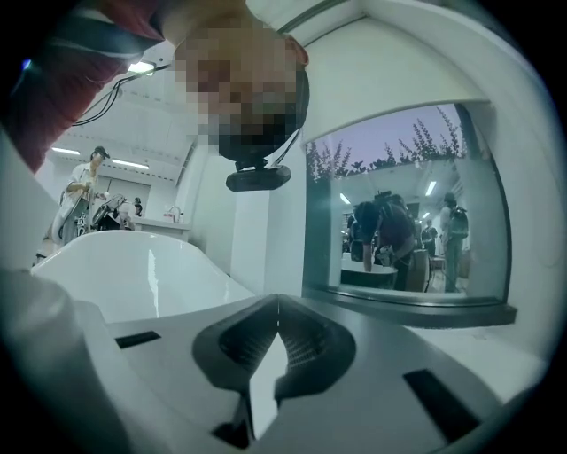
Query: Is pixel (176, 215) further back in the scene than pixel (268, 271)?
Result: Yes
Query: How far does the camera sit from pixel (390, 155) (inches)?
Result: Depth: 17.7 inches.
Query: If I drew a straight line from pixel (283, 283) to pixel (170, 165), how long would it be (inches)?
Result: Roughly 194.5 inches in a straight line.
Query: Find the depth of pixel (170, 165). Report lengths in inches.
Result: The depth is 128.3 inches.
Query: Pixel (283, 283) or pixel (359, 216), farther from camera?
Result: That's pixel (359, 216).
